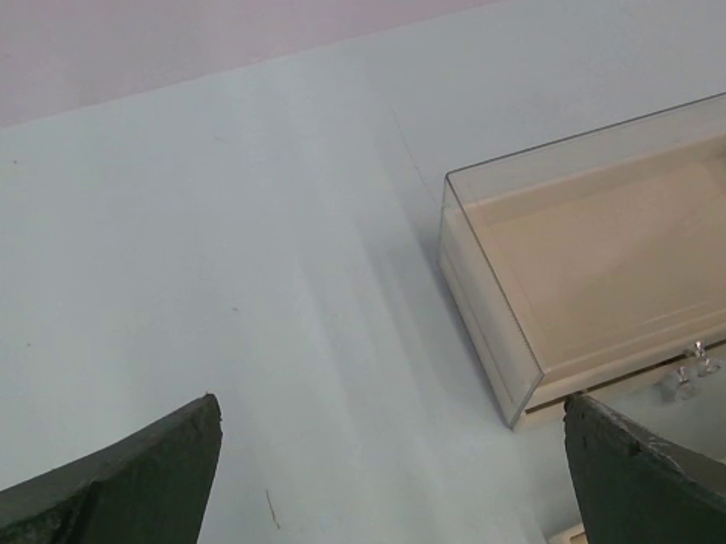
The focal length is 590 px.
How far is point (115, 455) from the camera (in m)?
0.10
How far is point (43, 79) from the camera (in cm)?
47.3
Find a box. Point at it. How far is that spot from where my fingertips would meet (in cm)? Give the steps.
Where the fingertips would meet: pixel (388, 410), depth ~ 14.9 cm
Box: pixel (614, 252), depth ~ 39.5 cm
Forward = object depth - fingertip depth = 39.5 - 14.9 = 24.6 cm
Right of the fingertips ~ 14.8 cm
Down from the fingertips ~ -7.6 cm
Total distance = sqrt(forward**2 + right**2 + down**2) = sqrt(24.6**2 + 14.8**2 + (-7.6)**2) = 29.7 cm
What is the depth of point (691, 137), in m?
0.40
